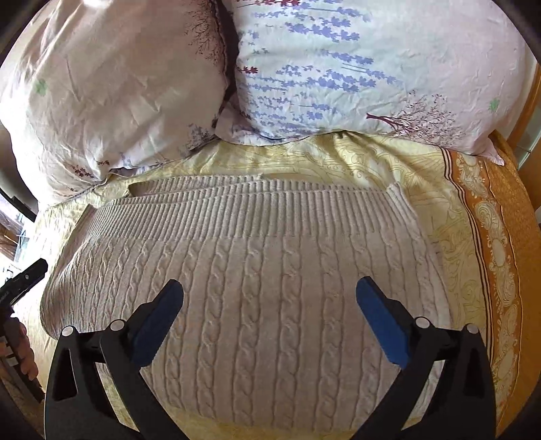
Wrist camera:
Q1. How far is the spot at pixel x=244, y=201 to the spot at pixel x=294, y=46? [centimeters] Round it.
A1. It's about 16 cm.

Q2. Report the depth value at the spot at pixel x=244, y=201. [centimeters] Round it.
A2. 19 cm from the camera.

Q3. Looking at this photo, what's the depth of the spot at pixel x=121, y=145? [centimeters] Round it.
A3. It's roughly 19 cm from the lens.

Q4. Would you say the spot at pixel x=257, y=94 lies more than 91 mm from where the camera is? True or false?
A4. True

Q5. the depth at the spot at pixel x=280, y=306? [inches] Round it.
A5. 5 in, roughly.

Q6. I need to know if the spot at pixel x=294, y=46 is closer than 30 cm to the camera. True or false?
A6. True

